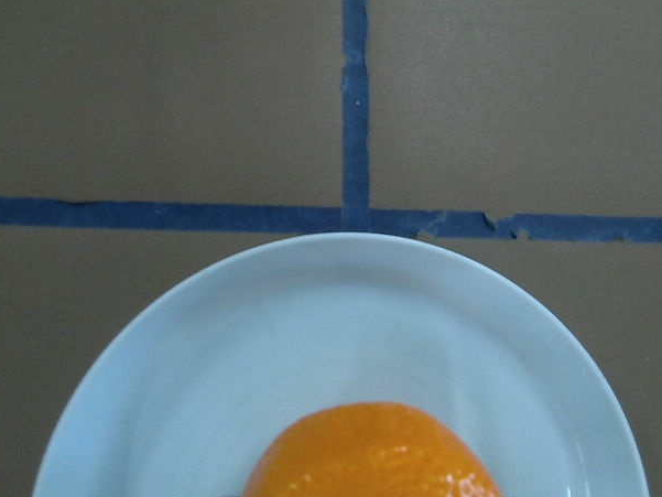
Query: From pixel [413, 267], how far is pixel [651, 323]?
(A) 3.7 inches (B) 6.5 inches
Result: (A)
Query: So how far away from us is pixel [436, 439] in this picture?
(A) 3.3 inches (B) 9.3 inches (C) 1.9 inches (D) 5.5 inches
Result: (D)
Query: Find the depth of pixel [485, 414].
(A) 6.7 inches (B) 10.5 inches
Result: (A)
Query: Between pixel [532, 122] and pixel [520, 22], what's the distance?
(A) 0.9 inches (B) 0.3 inches (C) 1.6 inches (D) 0.6 inches
Result: (C)
